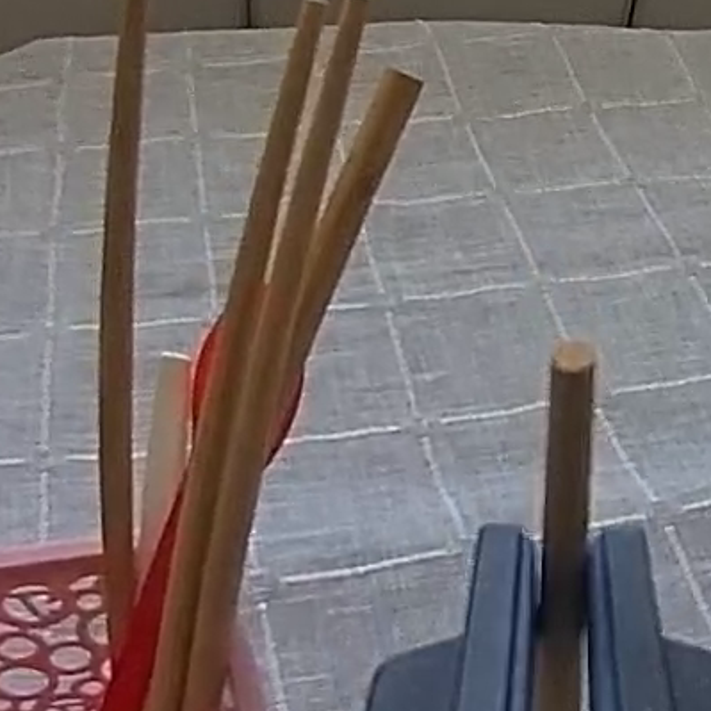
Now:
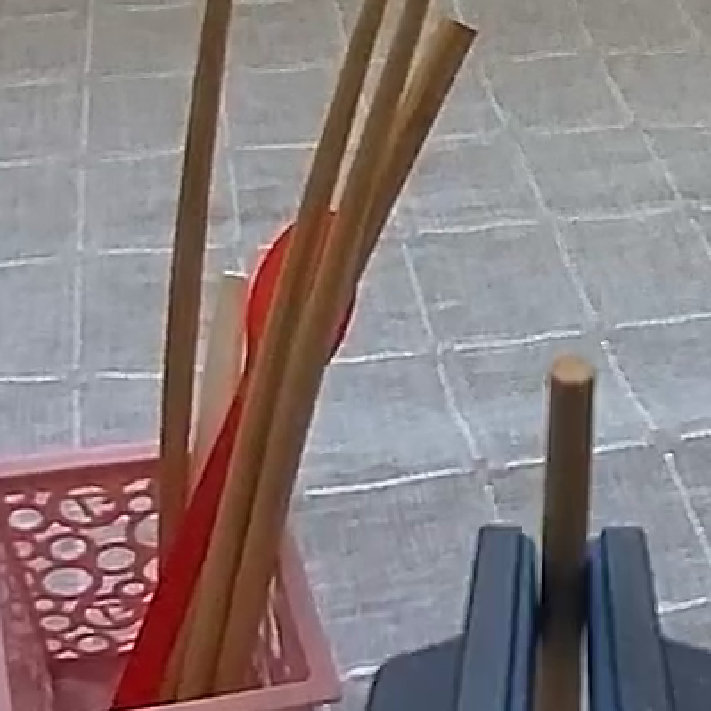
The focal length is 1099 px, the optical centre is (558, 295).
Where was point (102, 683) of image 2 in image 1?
out of view
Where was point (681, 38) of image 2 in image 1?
[677, 87]
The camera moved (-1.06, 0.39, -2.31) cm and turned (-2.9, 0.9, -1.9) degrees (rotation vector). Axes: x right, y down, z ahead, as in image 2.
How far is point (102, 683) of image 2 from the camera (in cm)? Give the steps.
Same point in image 1: out of view, so can't triangulate
Depth by eye ≈ 29.0 cm
